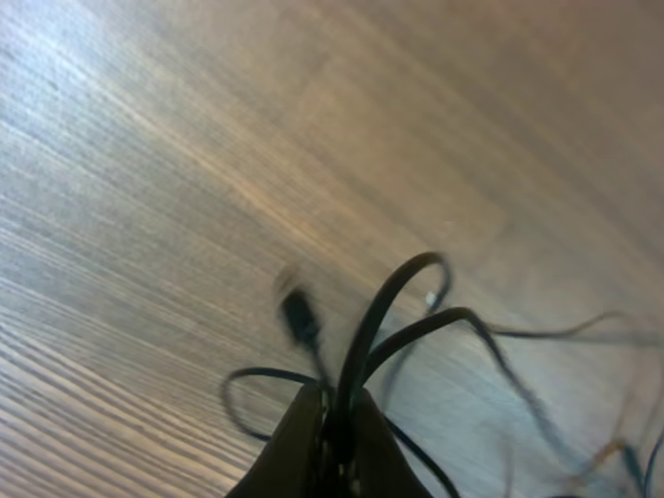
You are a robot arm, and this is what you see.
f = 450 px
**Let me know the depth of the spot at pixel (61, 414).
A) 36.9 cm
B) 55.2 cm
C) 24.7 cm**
C) 24.7 cm

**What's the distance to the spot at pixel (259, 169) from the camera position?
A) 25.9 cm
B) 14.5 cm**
A) 25.9 cm

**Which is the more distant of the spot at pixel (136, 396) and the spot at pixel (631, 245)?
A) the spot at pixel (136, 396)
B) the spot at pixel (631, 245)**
B) the spot at pixel (631, 245)

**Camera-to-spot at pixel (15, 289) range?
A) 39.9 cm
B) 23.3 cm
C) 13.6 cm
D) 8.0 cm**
B) 23.3 cm

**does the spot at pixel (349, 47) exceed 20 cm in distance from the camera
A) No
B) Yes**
B) Yes

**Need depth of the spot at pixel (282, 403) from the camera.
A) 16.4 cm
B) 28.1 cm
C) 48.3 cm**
B) 28.1 cm

